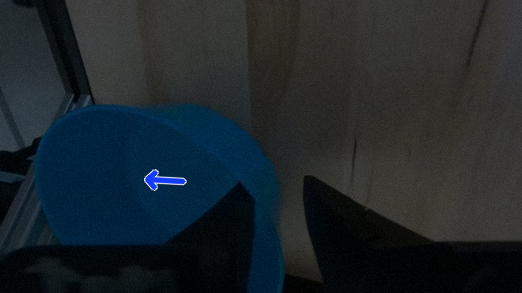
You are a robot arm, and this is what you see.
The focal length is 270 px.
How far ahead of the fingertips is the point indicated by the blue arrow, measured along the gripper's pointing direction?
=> 48 mm
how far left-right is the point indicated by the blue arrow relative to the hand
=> Left: 79 mm
